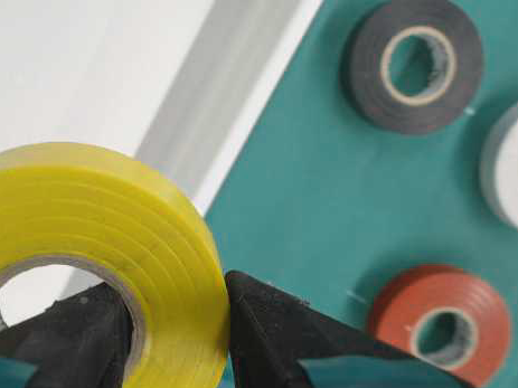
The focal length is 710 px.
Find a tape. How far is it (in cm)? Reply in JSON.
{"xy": [426, 291], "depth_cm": 37.8}
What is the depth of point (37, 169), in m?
0.13
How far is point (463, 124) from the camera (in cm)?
37.7
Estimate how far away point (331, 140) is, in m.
0.37
